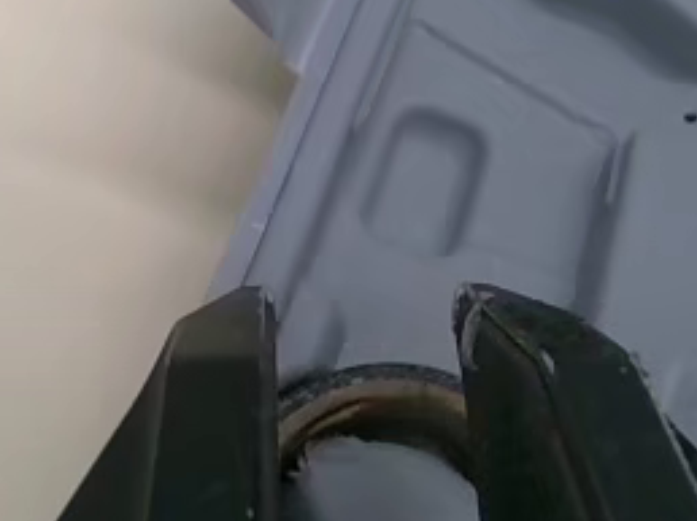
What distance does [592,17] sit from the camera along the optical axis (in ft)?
0.52

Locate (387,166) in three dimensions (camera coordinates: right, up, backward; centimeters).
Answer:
(0.5, 1.3, -14.5)

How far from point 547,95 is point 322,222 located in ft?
0.14

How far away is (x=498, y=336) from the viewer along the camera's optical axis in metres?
0.09

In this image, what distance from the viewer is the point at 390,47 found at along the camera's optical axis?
0.14m

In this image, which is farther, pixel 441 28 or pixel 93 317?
pixel 441 28

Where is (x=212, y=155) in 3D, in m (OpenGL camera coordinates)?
(-0.019, 0.015, -0.151)

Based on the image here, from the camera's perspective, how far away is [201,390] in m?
0.08

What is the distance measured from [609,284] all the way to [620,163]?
0.02 meters

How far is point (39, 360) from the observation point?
132mm

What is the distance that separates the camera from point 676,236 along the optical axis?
136 mm

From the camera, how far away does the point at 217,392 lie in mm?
79

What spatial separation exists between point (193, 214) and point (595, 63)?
0.06 meters

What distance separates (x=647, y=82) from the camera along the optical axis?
156mm

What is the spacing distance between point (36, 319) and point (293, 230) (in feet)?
0.12

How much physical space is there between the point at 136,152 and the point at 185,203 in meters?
0.01

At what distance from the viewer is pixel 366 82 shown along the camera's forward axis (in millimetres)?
138

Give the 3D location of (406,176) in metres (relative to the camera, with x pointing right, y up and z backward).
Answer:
(0.008, 0.011, -0.145)

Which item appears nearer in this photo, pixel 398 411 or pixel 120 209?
pixel 398 411

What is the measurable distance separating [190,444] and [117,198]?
78 millimetres

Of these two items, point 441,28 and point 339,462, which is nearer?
point 339,462
